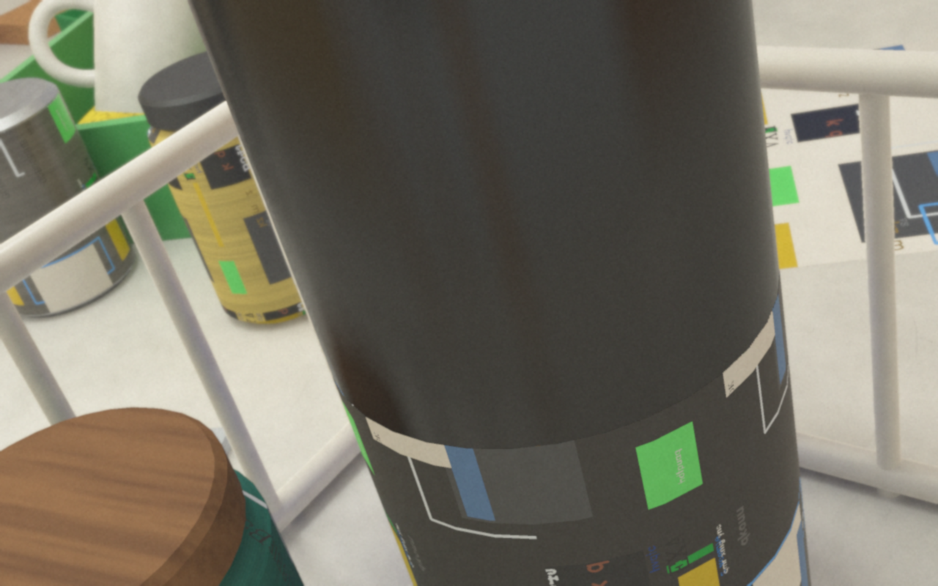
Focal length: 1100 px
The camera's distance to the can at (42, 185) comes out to 21.7 inches.
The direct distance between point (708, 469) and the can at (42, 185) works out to 17.8 inches.
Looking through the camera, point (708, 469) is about 7.4 inches away.
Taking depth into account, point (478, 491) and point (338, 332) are 1.4 inches apart.
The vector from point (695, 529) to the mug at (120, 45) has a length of 20.6 inches.
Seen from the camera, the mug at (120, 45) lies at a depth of 24.5 inches.
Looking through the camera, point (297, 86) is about 5.9 inches away.
